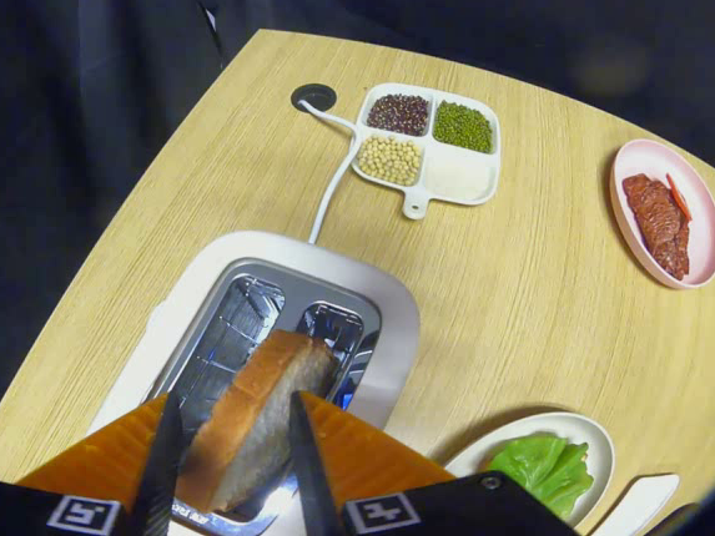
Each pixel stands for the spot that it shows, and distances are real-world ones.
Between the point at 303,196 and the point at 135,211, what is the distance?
0.192 meters

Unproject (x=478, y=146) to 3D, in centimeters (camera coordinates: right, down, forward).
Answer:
(13.6, -14.1, 40.8)

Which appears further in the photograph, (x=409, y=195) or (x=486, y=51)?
(x=486, y=51)

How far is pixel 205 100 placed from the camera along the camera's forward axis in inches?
18.25

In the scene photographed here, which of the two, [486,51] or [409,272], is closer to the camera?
[409,272]

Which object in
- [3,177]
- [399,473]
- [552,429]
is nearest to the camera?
[399,473]

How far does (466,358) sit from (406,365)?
181 mm

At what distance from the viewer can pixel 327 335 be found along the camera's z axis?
0.188 meters

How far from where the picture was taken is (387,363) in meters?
0.177

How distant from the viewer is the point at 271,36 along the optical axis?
0.516 meters

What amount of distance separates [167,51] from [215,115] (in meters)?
0.424

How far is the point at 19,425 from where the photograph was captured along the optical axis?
28.3cm

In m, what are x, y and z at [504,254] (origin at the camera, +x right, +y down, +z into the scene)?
(0.143, -0.011, 0.377)

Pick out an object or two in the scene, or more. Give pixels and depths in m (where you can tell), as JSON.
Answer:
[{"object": "white four-compartment dish", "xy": [432, 146], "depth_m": 0.403}, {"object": "white toaster", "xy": [388, 323], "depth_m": 0.184}, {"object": "light wooden table", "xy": [525, 317], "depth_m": 0.354}, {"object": "bright leafy greens", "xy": [544, 469]}, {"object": "white power cord", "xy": [330, 191]}, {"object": "pale round plate", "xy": [594, 448]}]

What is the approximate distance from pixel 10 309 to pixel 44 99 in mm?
484

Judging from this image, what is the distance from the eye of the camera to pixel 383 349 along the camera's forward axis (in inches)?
7.05

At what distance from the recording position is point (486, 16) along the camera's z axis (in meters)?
0.486

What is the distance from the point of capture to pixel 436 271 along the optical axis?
1.215 ft
